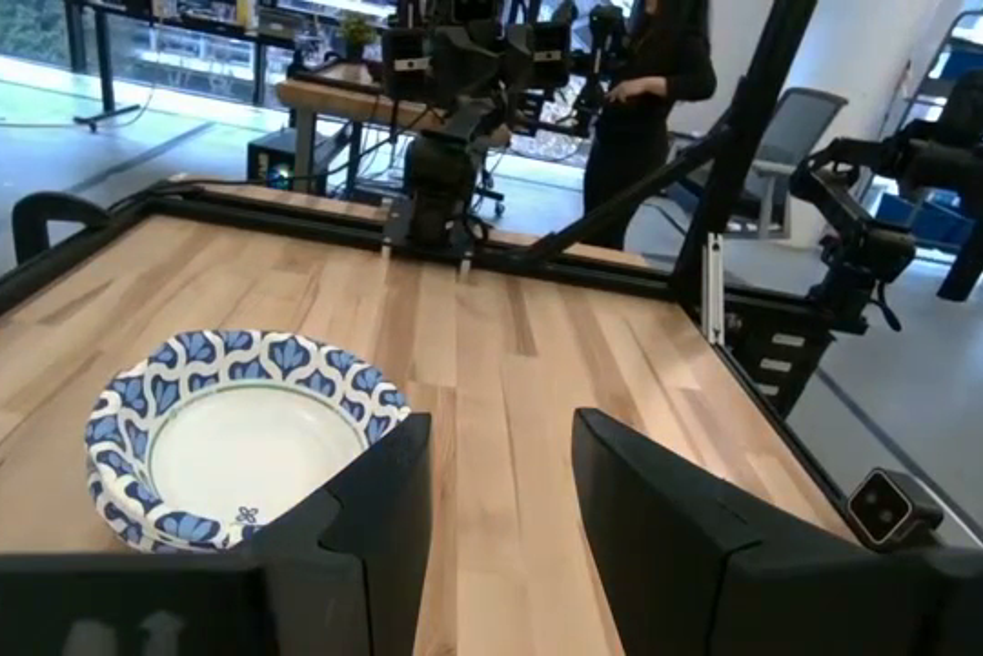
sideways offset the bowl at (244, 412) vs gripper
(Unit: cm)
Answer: Left 14.6 centimeters
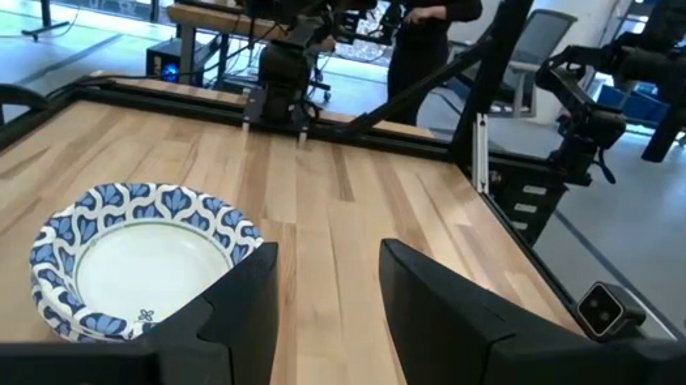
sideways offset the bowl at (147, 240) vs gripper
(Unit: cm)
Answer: Left 14.4 centimeters
